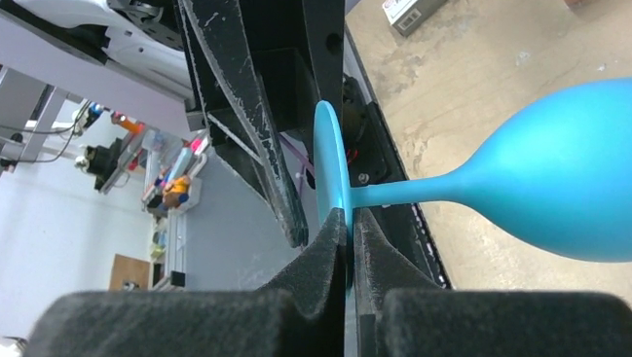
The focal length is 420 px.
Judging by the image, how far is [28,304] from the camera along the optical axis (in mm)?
2314

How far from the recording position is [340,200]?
145mm

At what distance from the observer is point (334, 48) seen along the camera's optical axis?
18.4 centimetres

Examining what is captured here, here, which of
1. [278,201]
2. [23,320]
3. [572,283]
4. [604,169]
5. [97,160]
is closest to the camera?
[604,169]

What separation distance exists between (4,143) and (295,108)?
107.5cm

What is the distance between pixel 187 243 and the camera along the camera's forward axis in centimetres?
87.7

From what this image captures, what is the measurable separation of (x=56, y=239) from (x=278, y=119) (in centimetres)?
284.6

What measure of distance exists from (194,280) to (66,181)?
248.9 cm

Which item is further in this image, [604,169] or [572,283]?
[572,283]

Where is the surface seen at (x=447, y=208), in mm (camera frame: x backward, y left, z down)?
(-442, -141, 32)

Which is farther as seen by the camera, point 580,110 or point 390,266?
point 580,110

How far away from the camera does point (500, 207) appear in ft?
0.527

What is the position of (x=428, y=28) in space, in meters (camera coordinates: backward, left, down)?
(-0.558, -0.153, -0.204)

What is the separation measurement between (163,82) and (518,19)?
0.600 m

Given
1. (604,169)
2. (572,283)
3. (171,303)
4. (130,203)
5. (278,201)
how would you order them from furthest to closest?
(130,203) → (572,283) → (278,201) → (604,169) → (171,303)

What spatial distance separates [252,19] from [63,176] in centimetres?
312.4

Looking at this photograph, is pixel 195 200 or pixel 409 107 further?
pixel 195 200

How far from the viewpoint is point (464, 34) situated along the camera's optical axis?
50.6 centimetres

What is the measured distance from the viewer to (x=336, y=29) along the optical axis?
18.1 centimetres

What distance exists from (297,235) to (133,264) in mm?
2944

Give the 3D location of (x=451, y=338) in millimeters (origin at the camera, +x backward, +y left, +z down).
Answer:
(-31, -10, 12)

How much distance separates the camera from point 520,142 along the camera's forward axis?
0.156 m

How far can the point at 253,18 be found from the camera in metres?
0.186
